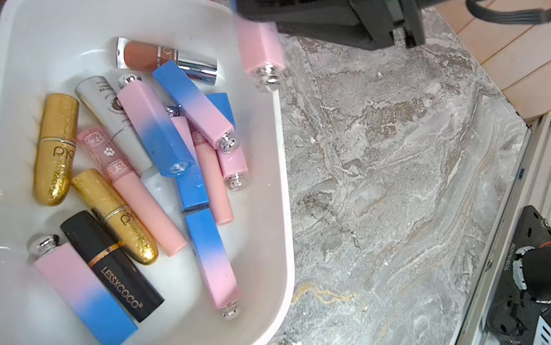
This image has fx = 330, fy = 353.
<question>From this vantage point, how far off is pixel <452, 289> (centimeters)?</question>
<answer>35.2</answer>
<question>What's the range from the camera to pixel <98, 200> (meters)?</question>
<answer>0.252</answer>
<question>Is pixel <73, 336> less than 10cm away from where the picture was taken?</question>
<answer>No</answer>
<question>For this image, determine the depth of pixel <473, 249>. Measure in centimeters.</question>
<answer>38.0</answer>
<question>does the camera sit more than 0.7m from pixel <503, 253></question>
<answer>No</answer>
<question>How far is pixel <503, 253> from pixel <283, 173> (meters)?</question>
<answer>0.341</answer>
